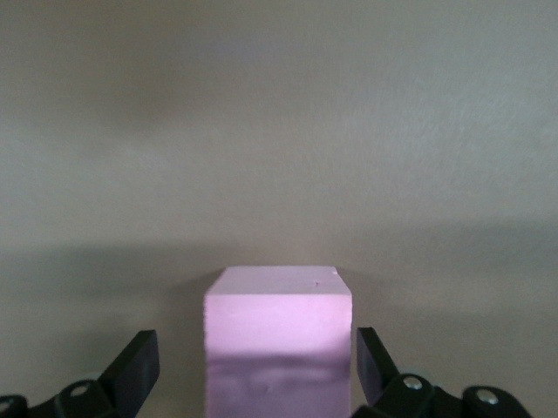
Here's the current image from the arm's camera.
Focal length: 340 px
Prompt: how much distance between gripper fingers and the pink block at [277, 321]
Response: About 3.6 cm straight-line.

